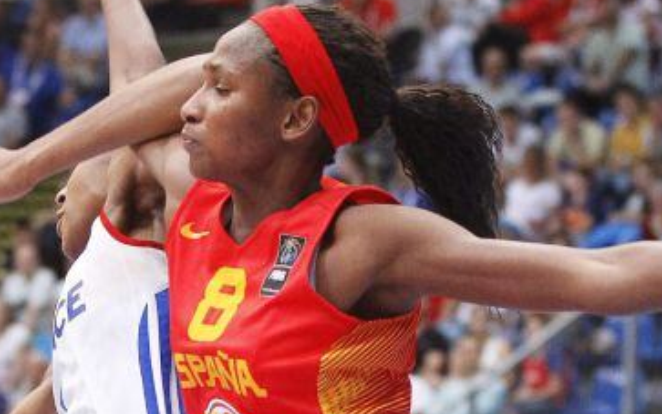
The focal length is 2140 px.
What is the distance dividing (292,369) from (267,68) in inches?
21.1

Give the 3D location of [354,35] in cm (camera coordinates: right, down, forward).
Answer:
(4, -31, 383)

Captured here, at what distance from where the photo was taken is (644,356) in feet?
43.6

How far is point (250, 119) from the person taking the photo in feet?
12.3

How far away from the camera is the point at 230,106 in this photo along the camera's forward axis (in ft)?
12.3

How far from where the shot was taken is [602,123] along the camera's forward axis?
50.2ft

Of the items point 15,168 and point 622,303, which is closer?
point 622,303

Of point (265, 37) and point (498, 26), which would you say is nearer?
point (265, 37)

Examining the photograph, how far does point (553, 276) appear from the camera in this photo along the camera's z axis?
3.48 meters

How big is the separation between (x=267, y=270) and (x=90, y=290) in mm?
767

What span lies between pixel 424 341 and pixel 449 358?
0.86 ft

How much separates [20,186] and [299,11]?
26.2 inches

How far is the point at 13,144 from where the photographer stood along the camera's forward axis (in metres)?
18.2

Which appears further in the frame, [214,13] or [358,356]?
[214,13]

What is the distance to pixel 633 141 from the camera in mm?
14820

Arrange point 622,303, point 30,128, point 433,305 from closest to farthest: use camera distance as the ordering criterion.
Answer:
1. point 622,303
2. point 433,305
3. point 30,128

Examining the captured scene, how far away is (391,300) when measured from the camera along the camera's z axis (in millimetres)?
3693

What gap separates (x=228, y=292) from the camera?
3767 mm

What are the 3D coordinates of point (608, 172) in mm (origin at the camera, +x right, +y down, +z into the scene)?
(1893, -237, 14624)

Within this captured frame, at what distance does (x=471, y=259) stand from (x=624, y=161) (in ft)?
37.2

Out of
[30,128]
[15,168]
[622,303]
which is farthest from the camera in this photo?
[30,128]

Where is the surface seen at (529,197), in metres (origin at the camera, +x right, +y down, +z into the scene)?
(1.34, -0.06, 14.38)

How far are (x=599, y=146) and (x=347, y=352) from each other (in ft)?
37.7
